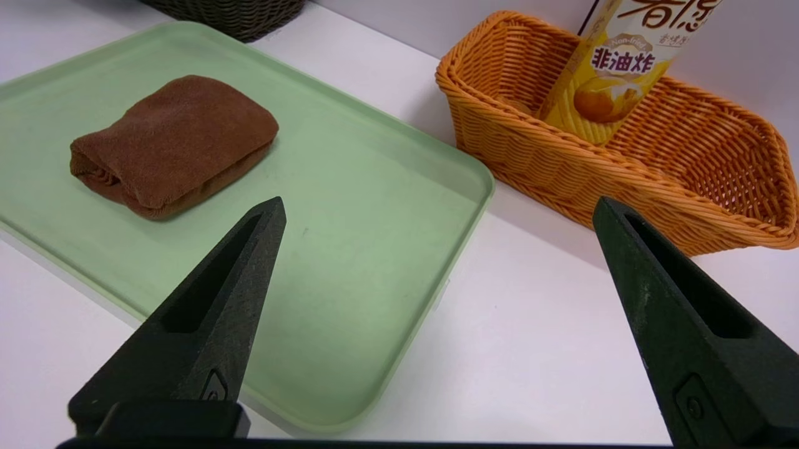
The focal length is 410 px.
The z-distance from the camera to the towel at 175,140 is 26.5 centimeters.
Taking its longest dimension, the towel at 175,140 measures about 12.7 centimeters.
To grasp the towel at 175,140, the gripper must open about 8.4 centimeters.
